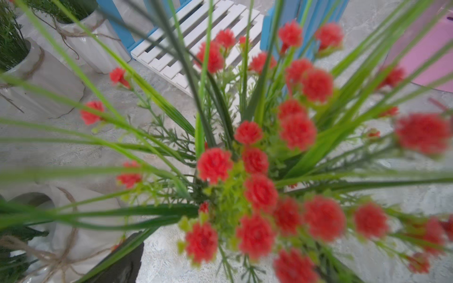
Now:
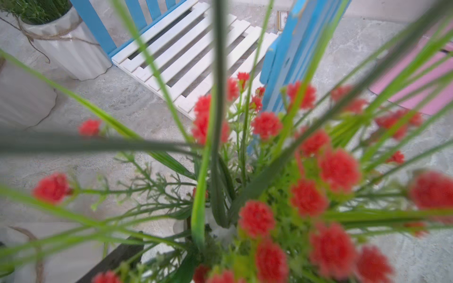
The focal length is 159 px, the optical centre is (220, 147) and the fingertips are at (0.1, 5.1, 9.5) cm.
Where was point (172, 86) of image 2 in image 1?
[184, 74]
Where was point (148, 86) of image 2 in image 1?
[163, 75]
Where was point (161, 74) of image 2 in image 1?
[174, 64]
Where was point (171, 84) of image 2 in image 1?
[183, 72]
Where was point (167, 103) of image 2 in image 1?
[180, 90]
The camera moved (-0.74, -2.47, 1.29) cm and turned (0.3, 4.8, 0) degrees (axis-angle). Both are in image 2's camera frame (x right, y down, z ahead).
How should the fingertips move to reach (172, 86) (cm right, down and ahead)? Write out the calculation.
In image 1: (184, 74)
Lens distortion: small, but non-square pixels can throw off triangulation
Estimated depth: about 26.8 cm
Right of the camera: about -8.1 cm
Down from the camera: about -9.7 cm
Offset = (right, down, depth) - fingertips = (-8.1, -9.7, 26.8) - (0.1, 5.1, 9.5) = (-8.2, -14.8, 17.3) cm
Between the fingers? no
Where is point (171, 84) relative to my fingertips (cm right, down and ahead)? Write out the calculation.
In image 1: (183, 72)
Lens distortion: small, but non-square pixels can throw off triangulation
Estimated depth: about 26.9 cm
Right of the camera: about -8.4 cm
Down from the camera: about -10.1 cm
Offset = (right, down, depth) - fingertips = (-8.4, -10.1, 26.9) - (0.1, 5.1, 9.5) = (-8.5, -15.2, 17.4) cm
Between the fingers? no
